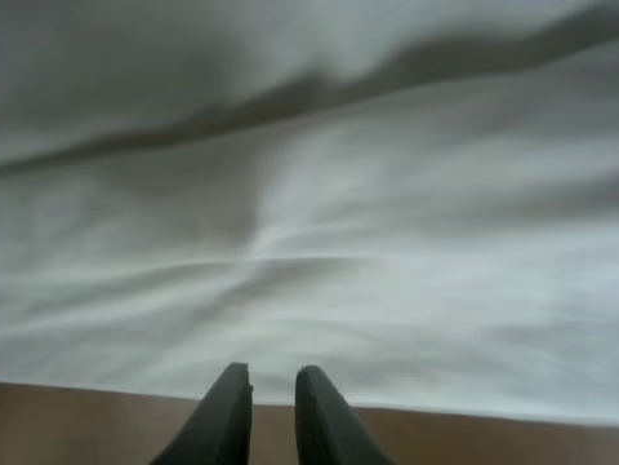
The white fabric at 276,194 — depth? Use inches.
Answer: 5.3 inches
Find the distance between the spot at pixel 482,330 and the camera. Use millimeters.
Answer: 145 millimeters
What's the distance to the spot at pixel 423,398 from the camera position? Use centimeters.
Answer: 16.4 centimeters
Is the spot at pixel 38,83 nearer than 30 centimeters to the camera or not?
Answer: yes
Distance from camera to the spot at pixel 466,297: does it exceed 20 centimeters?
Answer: no
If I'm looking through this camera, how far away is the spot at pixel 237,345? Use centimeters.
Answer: 17.0 centimeters
